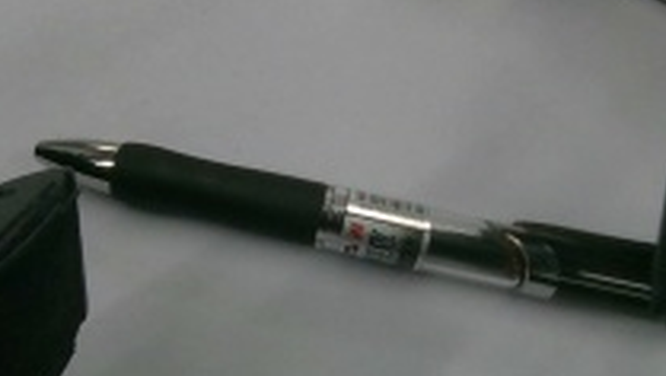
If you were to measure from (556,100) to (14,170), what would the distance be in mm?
112

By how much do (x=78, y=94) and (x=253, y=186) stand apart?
1.71 inches

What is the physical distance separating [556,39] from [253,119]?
7.2 centimetres

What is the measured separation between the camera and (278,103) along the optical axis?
14.2cm

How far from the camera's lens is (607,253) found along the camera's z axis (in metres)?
0.13

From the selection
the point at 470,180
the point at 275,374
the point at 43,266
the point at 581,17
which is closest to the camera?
the point at 43,266

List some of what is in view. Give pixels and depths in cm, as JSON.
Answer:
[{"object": "pen", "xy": [320, 218], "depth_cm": 12.4}]

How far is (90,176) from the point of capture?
12.5 cm

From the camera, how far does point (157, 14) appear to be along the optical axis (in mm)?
148

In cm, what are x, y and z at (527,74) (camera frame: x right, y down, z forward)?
(4.2, -2.5, 15.3)

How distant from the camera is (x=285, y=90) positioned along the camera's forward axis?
143 mm

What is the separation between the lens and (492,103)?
0.15 meters

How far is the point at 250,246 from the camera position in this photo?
0.13m

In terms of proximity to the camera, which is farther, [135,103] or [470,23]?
[470,23]

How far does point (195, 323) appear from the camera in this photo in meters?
0.12

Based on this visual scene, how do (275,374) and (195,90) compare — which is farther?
(195,90)

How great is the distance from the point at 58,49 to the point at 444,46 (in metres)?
0.08

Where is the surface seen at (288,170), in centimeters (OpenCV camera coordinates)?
(-0.9, -0.4, 13.5)
